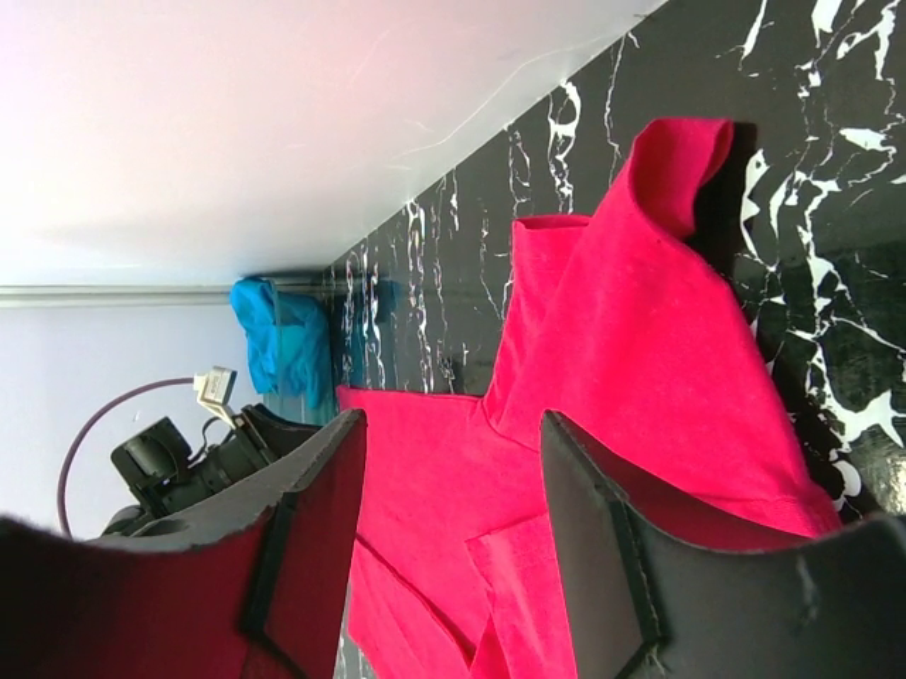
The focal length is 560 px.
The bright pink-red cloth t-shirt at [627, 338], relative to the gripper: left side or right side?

right

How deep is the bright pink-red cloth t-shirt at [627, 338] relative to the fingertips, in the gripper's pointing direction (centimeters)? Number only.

6.3

